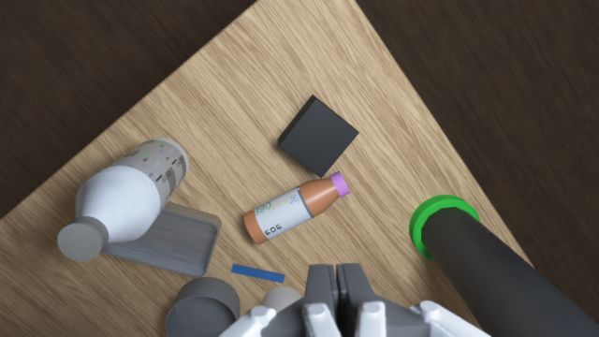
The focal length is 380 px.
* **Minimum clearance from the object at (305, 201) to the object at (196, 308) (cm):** 8 cm
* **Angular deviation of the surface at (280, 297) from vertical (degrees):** 4°
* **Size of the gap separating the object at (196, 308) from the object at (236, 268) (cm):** 2 cm
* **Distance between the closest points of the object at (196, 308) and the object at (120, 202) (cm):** 13 cm
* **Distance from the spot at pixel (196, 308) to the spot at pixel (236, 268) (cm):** 8 cm
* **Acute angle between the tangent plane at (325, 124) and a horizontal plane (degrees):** 0°
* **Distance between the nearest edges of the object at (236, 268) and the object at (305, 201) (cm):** 5 cm
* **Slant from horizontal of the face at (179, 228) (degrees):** 0°
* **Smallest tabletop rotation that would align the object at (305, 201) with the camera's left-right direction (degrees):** 28°
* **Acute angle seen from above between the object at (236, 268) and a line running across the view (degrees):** 16°
